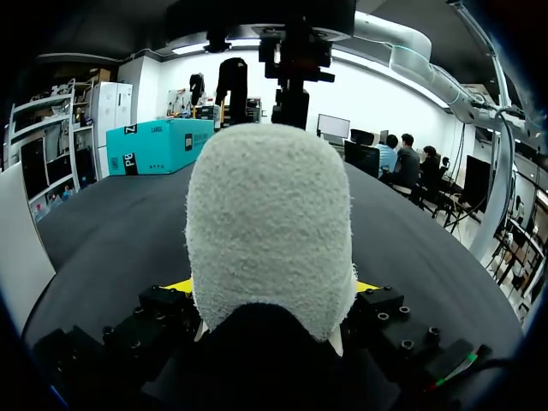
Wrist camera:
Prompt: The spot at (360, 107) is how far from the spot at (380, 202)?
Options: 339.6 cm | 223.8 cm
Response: 339.6 cm

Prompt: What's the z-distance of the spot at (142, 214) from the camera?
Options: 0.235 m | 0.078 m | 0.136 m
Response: 0.235 m

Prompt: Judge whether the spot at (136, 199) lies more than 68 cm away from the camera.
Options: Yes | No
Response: No

